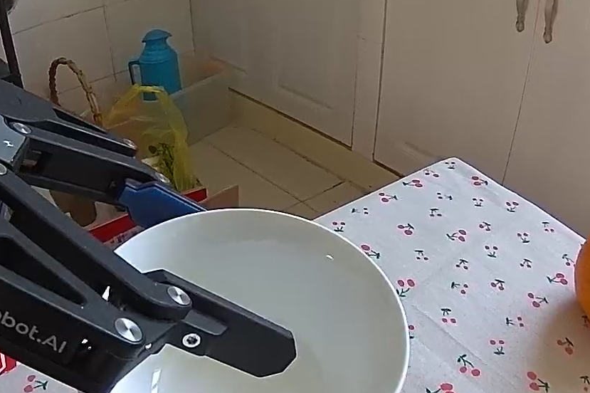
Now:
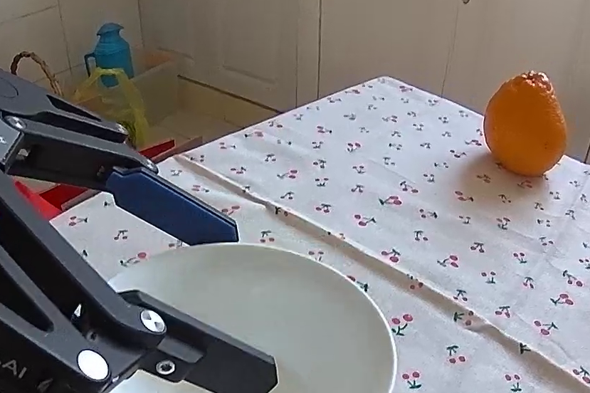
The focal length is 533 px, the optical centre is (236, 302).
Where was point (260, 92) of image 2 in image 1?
[316, 117]
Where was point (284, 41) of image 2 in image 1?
[342, 64]
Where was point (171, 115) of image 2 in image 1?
[219, 131]
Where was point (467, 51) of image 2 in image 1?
[544, 97]
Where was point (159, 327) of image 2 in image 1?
moved
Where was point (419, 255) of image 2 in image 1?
out of view
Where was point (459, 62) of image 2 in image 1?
[534, 108]
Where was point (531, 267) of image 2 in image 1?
out of view
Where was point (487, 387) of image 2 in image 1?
out of view
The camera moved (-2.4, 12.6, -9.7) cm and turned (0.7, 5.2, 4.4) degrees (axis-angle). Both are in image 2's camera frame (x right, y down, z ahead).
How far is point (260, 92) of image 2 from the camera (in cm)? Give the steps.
In image 1: (316, 117)
Lens distortion: too large to triangulate
Depth: about 156.7 cm
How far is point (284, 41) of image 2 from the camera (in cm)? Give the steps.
In image 1: (342, 64)
Lens distortion: too large to triangulate
Depth: about 137.3 cm
